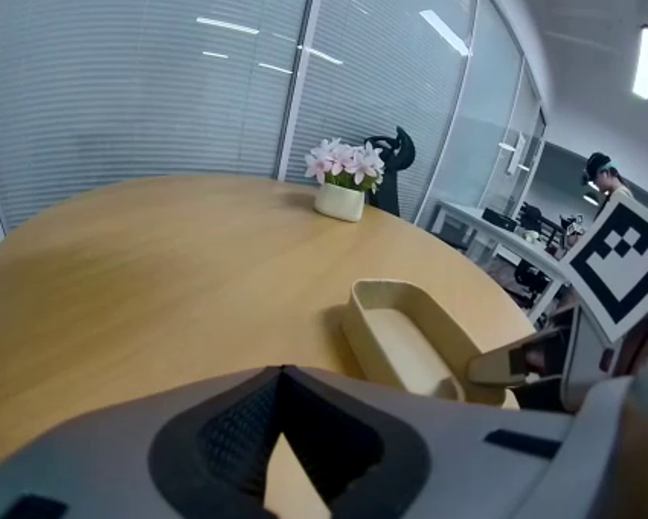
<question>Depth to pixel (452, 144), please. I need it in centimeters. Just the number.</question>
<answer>136.9</answer>
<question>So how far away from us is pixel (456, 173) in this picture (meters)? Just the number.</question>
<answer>1.583</answer>
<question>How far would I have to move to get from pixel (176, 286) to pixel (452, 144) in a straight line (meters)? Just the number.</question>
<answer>1.721</answer>
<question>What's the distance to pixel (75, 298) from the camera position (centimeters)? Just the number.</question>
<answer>14.1</answer>
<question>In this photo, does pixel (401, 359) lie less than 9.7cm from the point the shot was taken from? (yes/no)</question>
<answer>No</answer>
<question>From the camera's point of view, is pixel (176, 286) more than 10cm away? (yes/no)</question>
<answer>Yes</answer>
